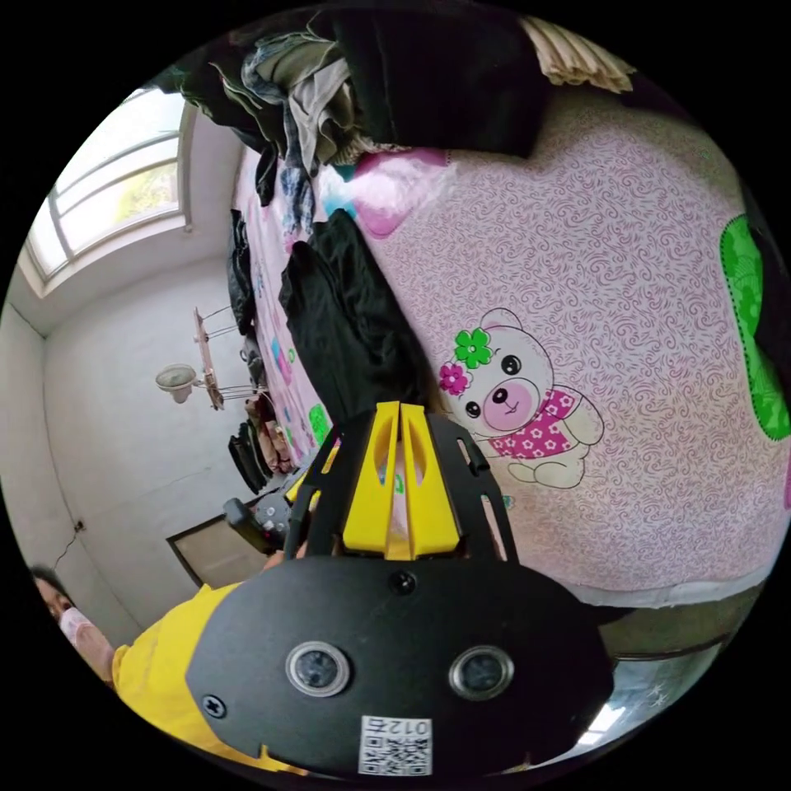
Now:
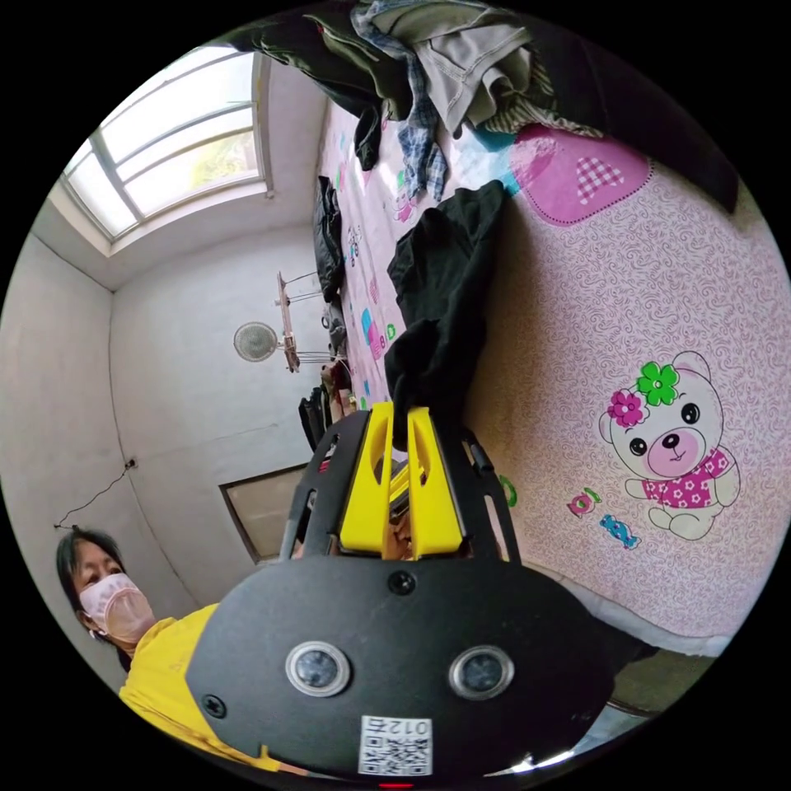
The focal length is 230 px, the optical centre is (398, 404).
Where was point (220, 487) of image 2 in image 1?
[168, 540]
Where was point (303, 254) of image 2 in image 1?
[218, 288]
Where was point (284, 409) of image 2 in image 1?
[214, 451]
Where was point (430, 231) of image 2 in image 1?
[298, 262]
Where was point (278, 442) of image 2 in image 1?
[213, 485]
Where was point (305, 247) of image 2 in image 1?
[220, 281]
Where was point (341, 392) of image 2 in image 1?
[267, 424]
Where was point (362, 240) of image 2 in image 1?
[265, 272]
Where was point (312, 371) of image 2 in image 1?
[236, 406]
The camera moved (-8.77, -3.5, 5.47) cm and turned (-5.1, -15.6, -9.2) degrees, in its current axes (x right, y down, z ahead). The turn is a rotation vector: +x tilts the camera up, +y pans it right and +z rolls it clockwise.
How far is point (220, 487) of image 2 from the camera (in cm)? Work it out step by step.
Match in image 1: (168, 540)
Lens distortion: too large to triangulate
Estimated depth ~ 194.9 cm
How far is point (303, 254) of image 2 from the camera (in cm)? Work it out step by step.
Match in image 1: (218, 288)
Lens distortion: too large to triangulate
Estimated depth ~ 214.8 cm
